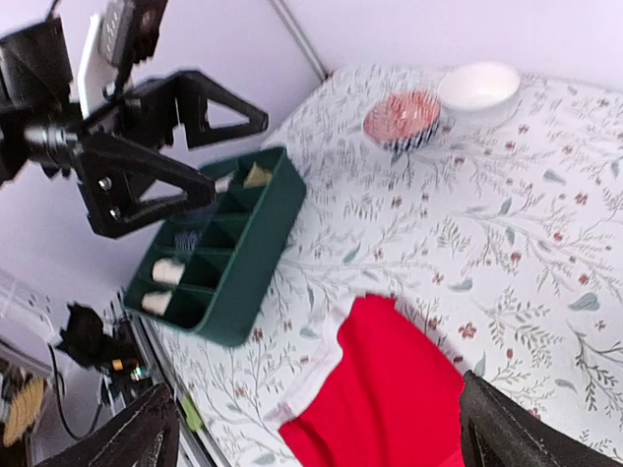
Relative to the camera, the surface at (419, 111) is deeper than the surface at (442, 236) by 10.7 centimetres.
Relative to the camera, the surface at (281, 50) is deeper than the surface at (192, 27) by 14.9 centimetres.
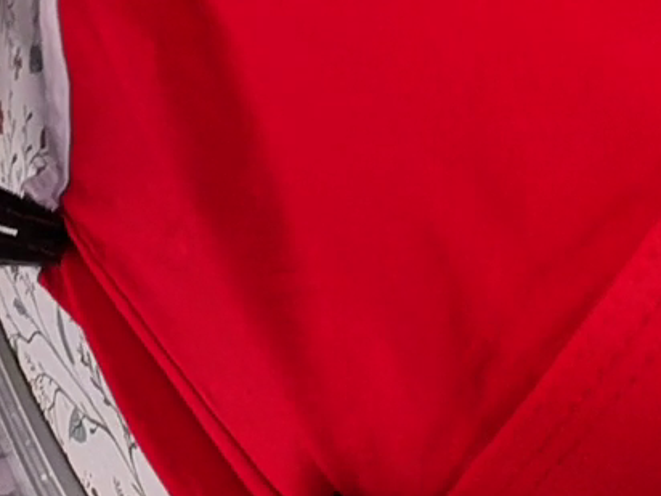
Relative to the camera, the surface at (69, 166) is deeper than the surface at (222, 318) by 4.7 centimetres.
Relative to the camera, the surface at (108, 450) is deeper than the surface at (249, 421) by 8.1 centimetres.
